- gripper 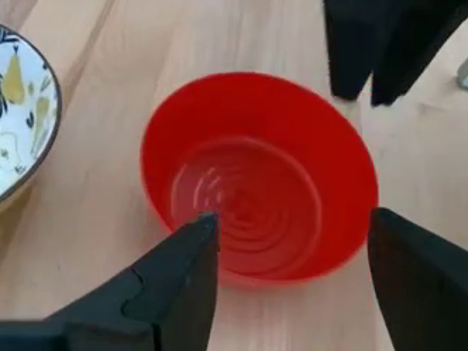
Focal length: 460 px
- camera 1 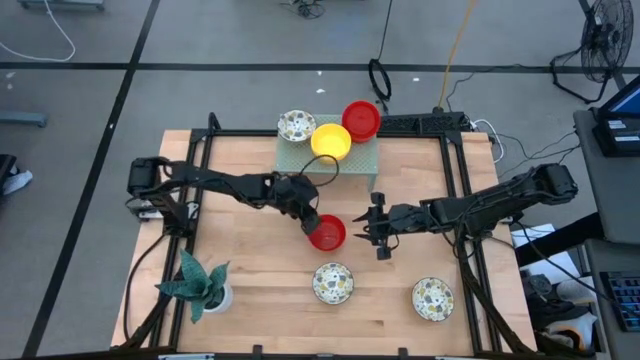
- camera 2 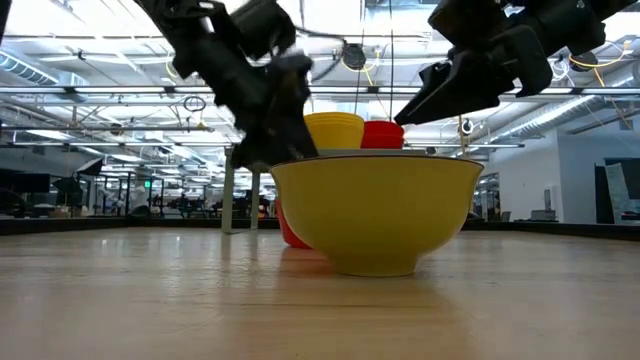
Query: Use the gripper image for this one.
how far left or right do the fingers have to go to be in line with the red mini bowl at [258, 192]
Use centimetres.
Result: Left 0.3 centimetres.
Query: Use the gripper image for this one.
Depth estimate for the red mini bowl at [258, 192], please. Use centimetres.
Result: Roughly 25.9 centimetres.
